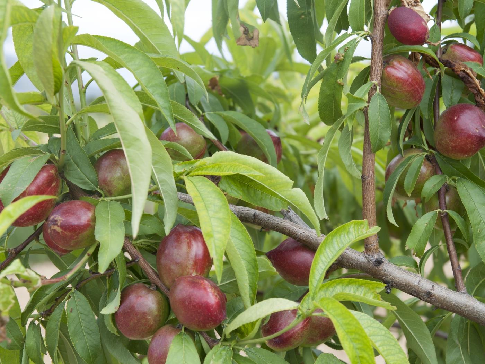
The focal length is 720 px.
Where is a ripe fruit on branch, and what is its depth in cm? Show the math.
Location: (183, 254)
Opposite edges: (161, 281), (201, 231)
Apparent size = sqrt((201 - 161)^2 + (281 - 231)^2) = 64 px
Actual size: about 5.5 cm
Depth = focal length * actual size / apparent size = 720 * 5.5 / 64 = 61.9 cm
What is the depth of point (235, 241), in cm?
59.5
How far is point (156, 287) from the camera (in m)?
0.644
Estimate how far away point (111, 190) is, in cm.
64.8
